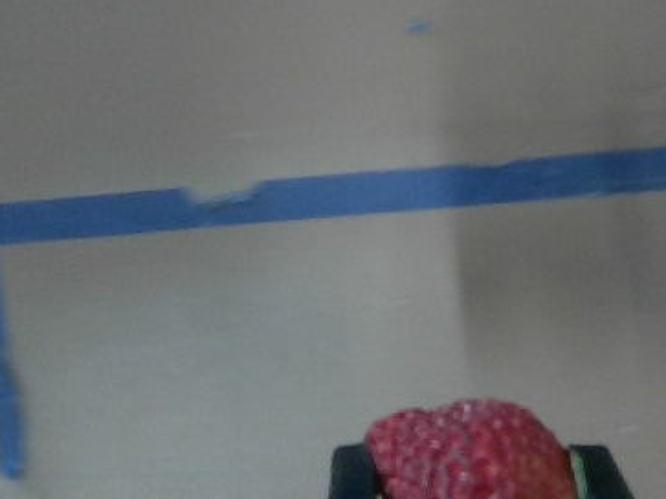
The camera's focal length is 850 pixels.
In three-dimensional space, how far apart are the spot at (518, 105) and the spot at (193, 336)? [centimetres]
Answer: 9.4 centimetres
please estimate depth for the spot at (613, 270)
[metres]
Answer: 0.193 metres
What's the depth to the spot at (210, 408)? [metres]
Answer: 0.212 metres
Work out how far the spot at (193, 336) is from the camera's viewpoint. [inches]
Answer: 8.2 inches
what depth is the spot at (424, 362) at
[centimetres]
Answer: 20.3 centimetres
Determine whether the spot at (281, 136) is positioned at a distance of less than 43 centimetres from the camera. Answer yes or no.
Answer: yes
